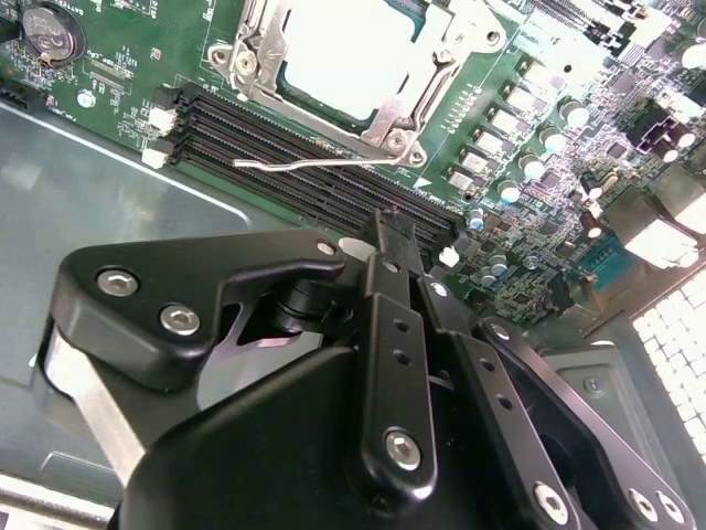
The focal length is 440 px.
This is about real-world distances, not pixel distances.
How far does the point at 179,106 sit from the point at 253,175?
0.045 meters

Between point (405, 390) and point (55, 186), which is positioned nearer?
point (405, 390)

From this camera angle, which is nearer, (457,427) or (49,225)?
(457,427)

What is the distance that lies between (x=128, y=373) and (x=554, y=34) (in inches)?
6.92

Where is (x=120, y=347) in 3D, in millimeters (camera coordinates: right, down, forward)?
(-36, 14, 69)

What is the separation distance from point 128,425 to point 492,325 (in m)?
0.095

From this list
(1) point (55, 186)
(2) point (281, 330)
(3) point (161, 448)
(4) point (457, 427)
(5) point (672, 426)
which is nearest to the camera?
(3) point (161, 448)

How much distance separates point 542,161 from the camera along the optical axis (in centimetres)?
19.0

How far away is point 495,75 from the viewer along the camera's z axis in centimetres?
17.2

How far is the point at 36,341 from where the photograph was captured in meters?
0.136

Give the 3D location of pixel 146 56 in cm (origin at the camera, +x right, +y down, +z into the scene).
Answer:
(-8.7, -8.7, 18.4)

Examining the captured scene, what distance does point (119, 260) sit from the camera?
0.257ft

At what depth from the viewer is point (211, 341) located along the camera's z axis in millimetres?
73

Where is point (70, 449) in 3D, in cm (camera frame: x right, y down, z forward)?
(-7.8, 5.2, 11.9)

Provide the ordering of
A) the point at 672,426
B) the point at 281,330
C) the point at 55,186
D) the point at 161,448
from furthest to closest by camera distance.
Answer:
the point at 55,186 → the point at 672,426 → the point at 281,330 → the point at 161,448

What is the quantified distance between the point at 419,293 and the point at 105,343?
0.081 m

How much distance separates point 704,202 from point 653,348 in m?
0.061

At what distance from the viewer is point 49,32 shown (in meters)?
0.176

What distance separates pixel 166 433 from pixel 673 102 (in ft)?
0.678

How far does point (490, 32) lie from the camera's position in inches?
6.40

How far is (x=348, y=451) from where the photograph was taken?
0.218ft

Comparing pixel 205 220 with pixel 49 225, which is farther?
pixel 205 220

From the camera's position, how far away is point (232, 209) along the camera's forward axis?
22.0 centimetres
